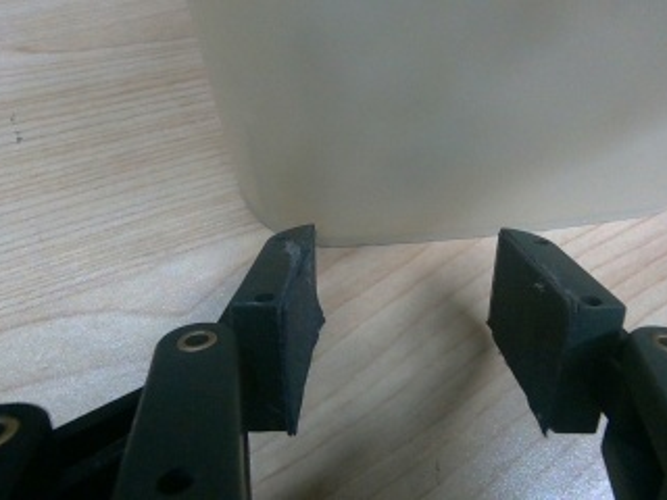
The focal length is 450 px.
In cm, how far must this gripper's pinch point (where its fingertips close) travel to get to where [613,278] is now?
6.0

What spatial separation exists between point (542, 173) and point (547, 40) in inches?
1.54

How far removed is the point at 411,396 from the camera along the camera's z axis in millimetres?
102

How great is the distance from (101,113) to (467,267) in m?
0.118

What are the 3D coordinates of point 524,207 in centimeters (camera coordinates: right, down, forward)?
(5.0, -1.1, 11.5)

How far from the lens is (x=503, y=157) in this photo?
9.5 cm

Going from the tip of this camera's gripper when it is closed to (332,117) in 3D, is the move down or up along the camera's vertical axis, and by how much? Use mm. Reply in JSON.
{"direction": "up", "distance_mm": 31}

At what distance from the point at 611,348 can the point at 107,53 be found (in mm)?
168

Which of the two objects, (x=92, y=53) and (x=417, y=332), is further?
(x=92, y=53)

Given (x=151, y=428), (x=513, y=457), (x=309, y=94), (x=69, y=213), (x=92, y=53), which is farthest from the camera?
(x=92, y=53)

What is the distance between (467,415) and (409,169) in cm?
5.7

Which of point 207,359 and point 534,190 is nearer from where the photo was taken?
point 207,359

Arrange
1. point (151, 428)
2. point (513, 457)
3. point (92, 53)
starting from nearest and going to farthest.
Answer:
point (151, 428) < point (513, 457) < point (92, 53)

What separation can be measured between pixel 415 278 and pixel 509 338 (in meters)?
0.034

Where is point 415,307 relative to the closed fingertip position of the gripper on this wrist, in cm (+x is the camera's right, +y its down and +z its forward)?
(0.3, 0.7, 0.1)

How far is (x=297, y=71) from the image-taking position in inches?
2.78

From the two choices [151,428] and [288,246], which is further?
[288,246]

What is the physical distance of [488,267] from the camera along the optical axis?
0.120 meters

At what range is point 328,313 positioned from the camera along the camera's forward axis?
112 mm

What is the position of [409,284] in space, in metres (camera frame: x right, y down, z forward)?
(0.020, 0.009, 0.116)

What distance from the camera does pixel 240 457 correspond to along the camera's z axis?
0.165 feet

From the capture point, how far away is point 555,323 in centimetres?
7.1

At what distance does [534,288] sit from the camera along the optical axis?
0.077 m

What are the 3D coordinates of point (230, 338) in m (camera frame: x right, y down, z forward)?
(-0.015, 0.013, 0.069)

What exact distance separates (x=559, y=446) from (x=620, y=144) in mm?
69

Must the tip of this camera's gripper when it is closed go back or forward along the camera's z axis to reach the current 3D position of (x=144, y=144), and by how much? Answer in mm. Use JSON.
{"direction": "forward", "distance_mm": 24}

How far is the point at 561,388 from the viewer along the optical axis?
0.233ft
